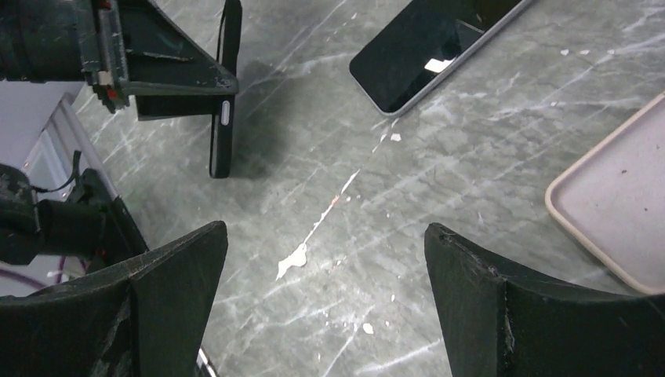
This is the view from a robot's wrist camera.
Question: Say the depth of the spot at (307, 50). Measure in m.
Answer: 0.326 m.

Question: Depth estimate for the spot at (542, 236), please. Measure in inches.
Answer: 8.0 in.

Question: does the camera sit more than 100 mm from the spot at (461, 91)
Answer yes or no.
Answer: Yes.

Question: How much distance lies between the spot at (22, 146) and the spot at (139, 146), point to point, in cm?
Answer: 31.2 cm.

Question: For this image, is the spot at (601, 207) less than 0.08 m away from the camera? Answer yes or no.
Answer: No.

